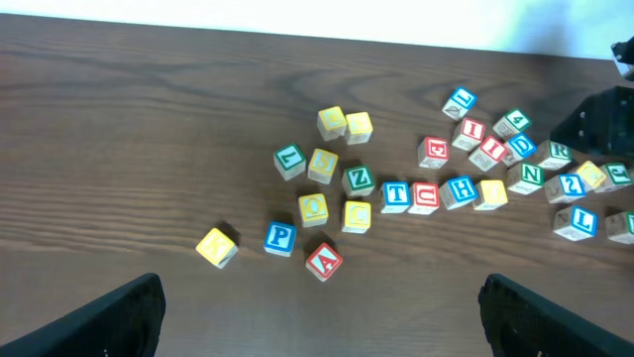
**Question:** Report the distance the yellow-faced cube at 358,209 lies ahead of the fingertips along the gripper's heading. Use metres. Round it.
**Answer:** 0.25

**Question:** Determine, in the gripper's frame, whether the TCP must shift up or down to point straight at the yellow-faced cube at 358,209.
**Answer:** down

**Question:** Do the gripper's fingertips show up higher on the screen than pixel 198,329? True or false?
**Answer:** True.

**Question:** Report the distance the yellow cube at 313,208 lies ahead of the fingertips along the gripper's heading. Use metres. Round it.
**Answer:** 0.25

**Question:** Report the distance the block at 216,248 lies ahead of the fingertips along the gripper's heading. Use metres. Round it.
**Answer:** 0.21

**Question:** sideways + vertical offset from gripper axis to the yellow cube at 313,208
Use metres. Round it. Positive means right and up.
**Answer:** (-0.01, -0.12)

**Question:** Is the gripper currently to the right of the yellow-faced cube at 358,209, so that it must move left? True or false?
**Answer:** False.

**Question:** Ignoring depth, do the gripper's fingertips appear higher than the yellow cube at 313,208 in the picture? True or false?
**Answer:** False.

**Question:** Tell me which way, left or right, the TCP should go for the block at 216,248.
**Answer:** left

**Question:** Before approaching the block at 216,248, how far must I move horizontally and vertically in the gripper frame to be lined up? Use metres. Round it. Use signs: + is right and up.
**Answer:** (-0.11, -0.15)

